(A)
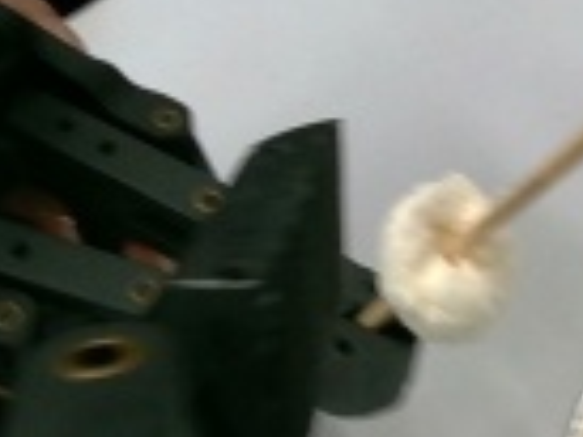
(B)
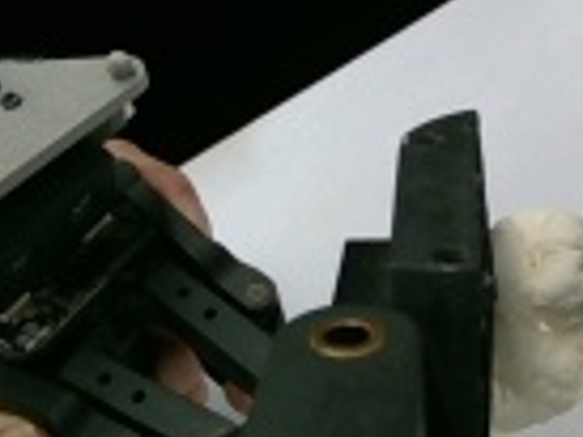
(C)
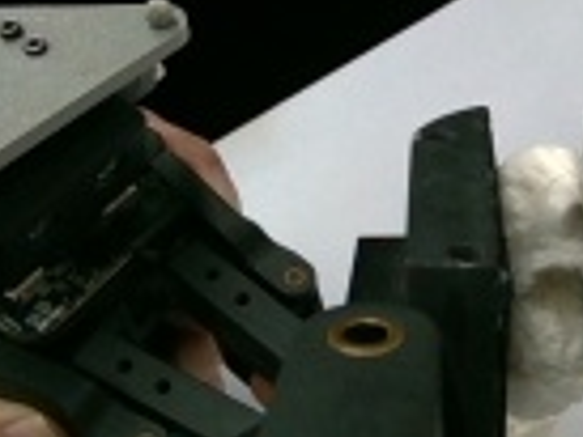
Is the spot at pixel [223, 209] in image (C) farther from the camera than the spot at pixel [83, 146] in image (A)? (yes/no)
Yes.
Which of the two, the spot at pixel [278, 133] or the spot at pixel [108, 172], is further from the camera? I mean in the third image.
The spot at pixel [278, 133].
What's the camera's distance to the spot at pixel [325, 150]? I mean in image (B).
Approx. 47.0 cm.
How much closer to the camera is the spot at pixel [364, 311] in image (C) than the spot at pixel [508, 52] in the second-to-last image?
36.1 cm.
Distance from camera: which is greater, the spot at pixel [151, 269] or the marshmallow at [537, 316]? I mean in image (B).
The spot at pixel [151, 269].
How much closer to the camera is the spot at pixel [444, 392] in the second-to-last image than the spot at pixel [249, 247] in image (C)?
15.5 cm.
